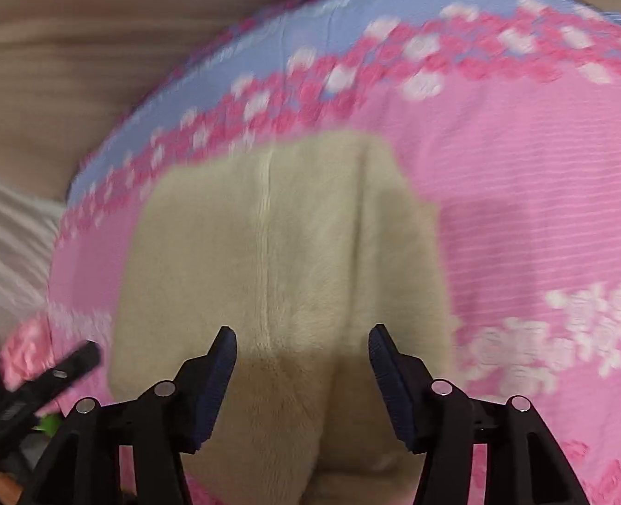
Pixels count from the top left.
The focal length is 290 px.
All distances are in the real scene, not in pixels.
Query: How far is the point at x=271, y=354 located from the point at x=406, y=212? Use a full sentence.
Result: The actual distance between the point at x=271, y=354 and the point at x=406, y=212 is close to 9.6 centimetres.
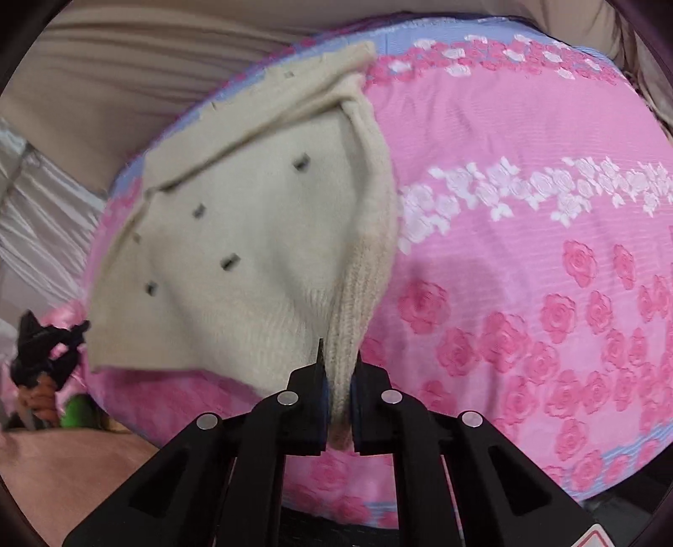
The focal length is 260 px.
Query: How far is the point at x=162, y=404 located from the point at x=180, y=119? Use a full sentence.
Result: The actual distance between the point at x=162, y=404 and the point at x=180, y=119 is close to 73.4 centimetres.
